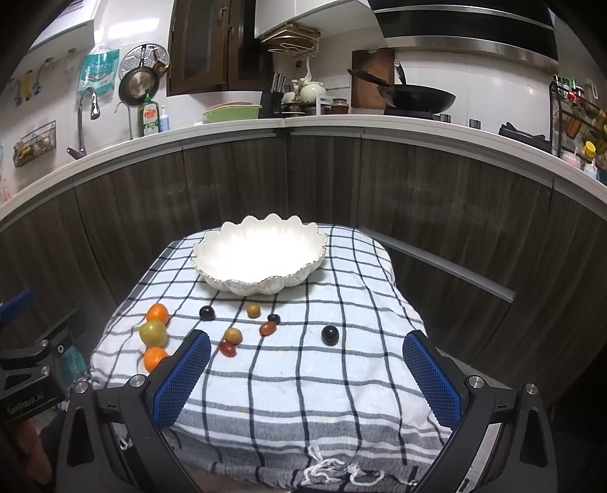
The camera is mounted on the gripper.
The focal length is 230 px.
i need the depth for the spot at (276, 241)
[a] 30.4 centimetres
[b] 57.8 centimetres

[b]

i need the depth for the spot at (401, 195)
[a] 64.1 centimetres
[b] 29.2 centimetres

[a]

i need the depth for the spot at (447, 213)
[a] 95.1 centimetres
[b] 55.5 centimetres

[b]

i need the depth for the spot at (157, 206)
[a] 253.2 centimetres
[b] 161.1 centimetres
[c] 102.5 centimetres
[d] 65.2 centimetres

[d]

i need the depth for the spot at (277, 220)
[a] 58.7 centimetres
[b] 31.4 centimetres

[a]

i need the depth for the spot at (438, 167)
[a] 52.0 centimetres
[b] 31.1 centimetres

[a]

